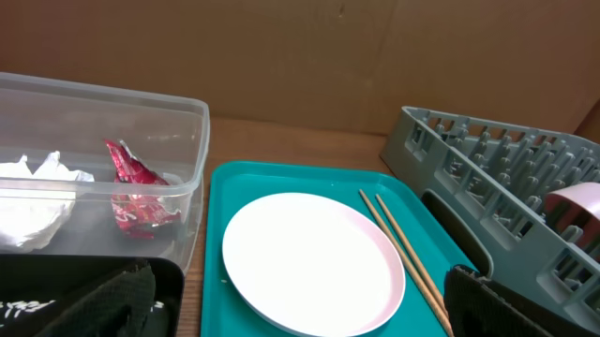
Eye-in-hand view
tcp to the red sauce packet along the approach axis, how far
Use inches. Roughly is fine. Return JSON.
Answer:
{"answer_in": 5}
How far left/right must the TCP travel to sit in line with the teal tray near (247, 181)? Use inches. Roughly is fine. Return JSON. Positive means right.
Answer:
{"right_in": -3}
Does the TCP fall short of the teal tray after 30 in along its heading? Return JSON.
Answer:
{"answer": false}
